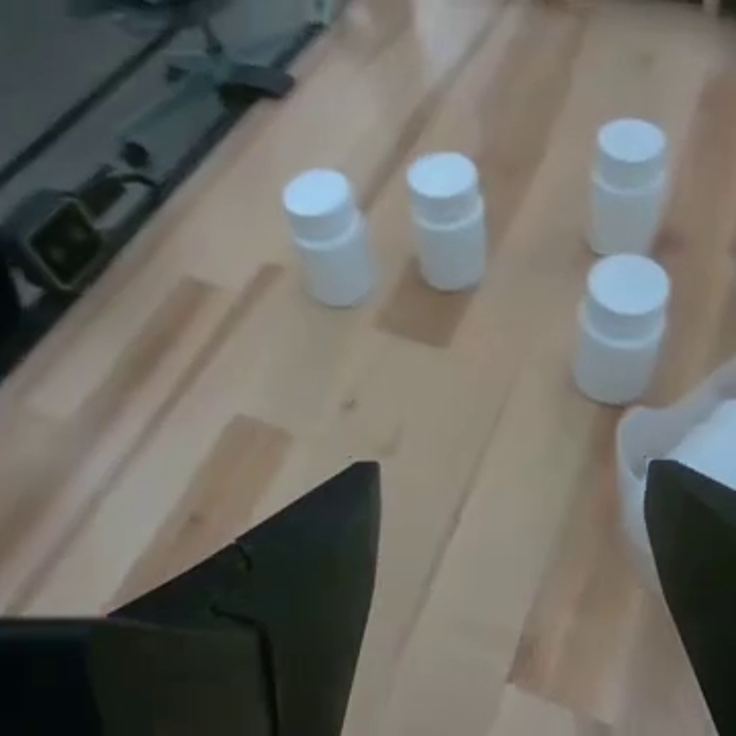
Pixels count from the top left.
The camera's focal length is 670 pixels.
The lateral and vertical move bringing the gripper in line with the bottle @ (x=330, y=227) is 7.4 cm left and 0.5 cm up.
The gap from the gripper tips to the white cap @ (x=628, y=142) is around 28.5 cm.
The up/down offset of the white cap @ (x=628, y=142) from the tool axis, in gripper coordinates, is 4.7 cm up.
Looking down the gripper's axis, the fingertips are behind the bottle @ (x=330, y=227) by 24.9 cm.
